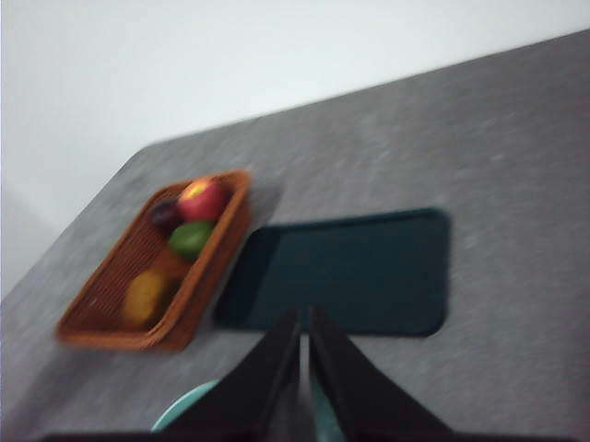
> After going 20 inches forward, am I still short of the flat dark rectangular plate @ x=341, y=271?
no
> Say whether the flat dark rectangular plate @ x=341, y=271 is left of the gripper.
no
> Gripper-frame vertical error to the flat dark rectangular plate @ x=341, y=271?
down: 5.9 inches
